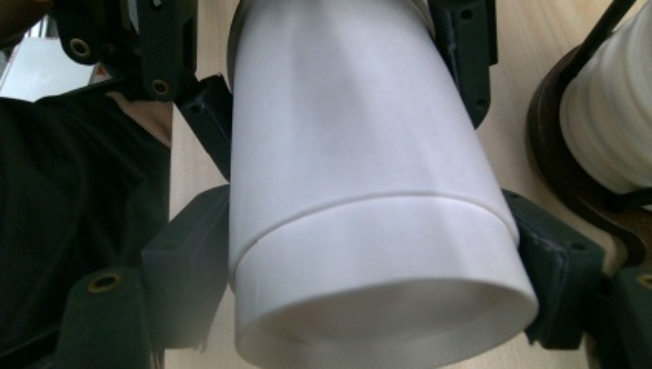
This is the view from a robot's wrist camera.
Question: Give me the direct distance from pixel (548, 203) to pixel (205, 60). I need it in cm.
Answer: 20.5 centimetres

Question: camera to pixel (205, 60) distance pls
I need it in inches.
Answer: 8.1 inches

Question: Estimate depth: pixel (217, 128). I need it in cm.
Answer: 10.6 centimetres

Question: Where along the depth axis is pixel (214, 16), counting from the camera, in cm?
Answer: 21.4 centimetres

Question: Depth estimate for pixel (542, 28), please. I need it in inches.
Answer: 7.3 inches

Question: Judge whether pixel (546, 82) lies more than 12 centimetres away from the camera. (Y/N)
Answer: Y

